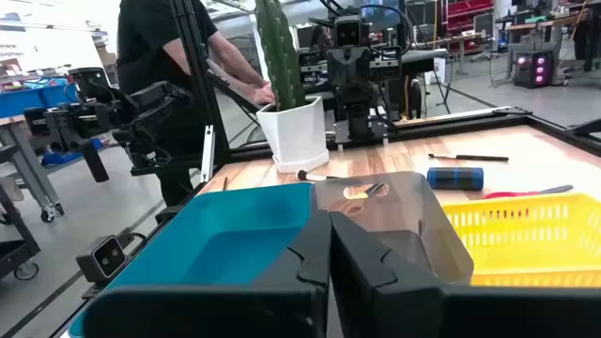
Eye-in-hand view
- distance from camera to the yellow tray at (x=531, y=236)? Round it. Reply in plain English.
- Roughly 33 cm from the viewpoint.
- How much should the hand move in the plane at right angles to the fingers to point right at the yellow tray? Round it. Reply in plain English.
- It needs 24 cm right and 13 cm down.
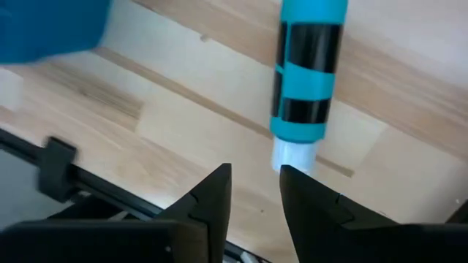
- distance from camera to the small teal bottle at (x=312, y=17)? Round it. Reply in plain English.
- Roughly 11 cm from the viewpoint.
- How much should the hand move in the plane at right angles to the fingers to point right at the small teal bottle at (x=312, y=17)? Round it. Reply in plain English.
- It needs 3 cm right and 7 cm up.
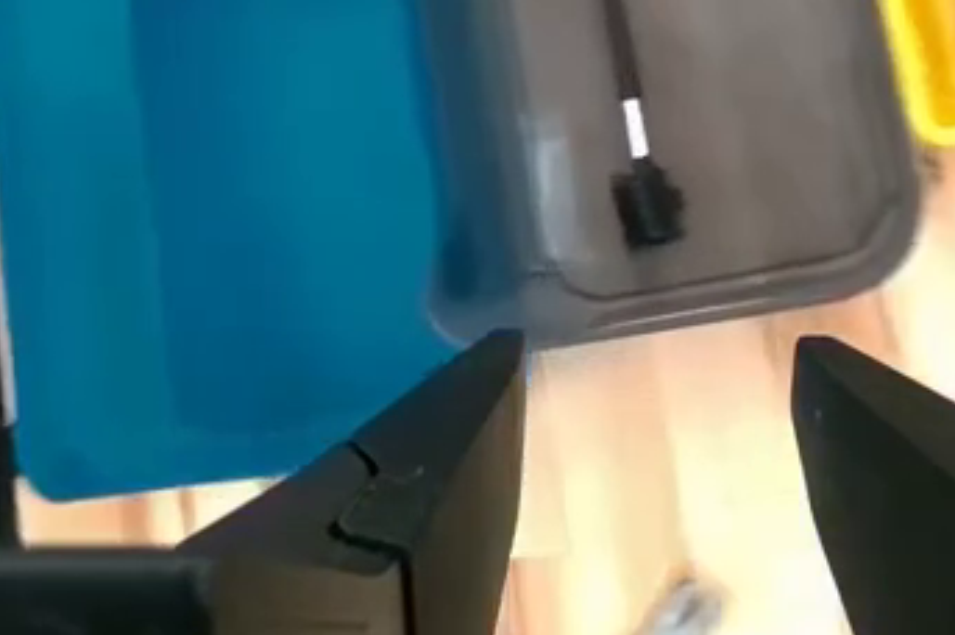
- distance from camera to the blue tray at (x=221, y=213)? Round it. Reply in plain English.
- Roughly 39 cm from the viewpoint.
